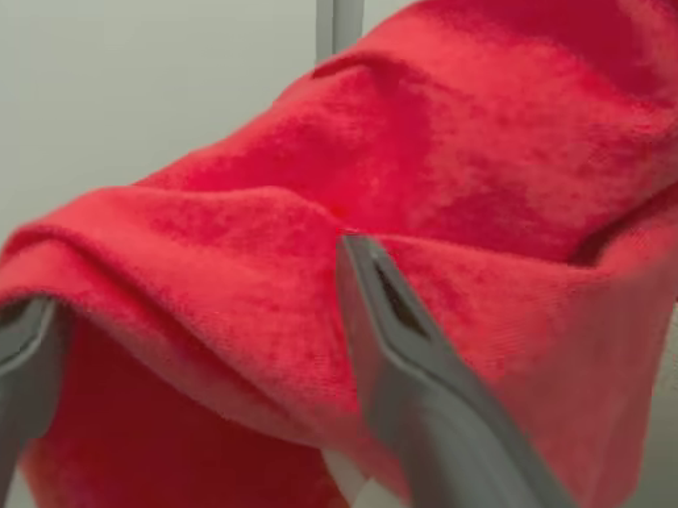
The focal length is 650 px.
### From where this photo was taken, how far away is pixel [313, 33] in centimeters? Just the number.
77.9

### From where this photo was taken, how far away is pixel [179, 124] in centimeters? Just the number.
68.3

### From where this photo was taken, how far away is pixel [496, 304] in centimeters? Just the number.
11.6

### From where this photo was taken, how far away is pixel [361, 157] in centimeters? Just the number.
12.6

### From where this photo was taken, how far away is pixel [618, 178] in centimeters? Just the number.
12.7

### From where this photo was taken, how far away is pixel [493, 491] in centimeters? Just the number.
7.1

### Tell me if pixel [525, 54] is beyond 5 centimeters from the camera.
Yep.

